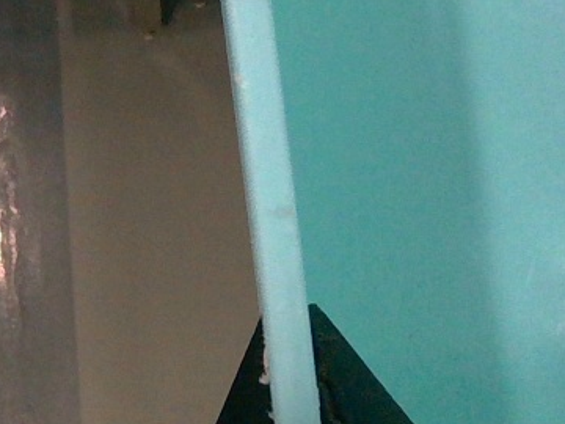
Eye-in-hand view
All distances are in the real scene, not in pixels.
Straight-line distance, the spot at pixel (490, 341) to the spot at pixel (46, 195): 34.5 inches.
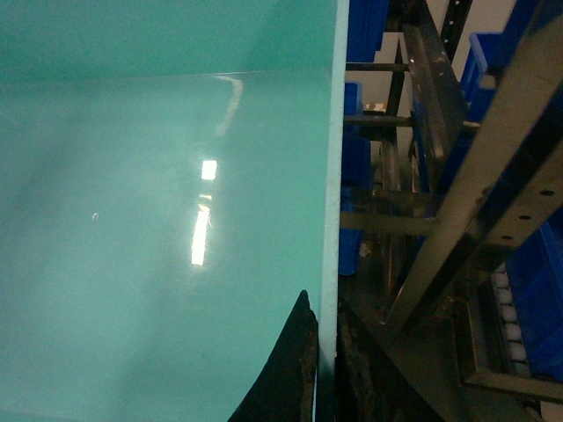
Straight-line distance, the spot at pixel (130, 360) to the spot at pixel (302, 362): 5.3 inches.
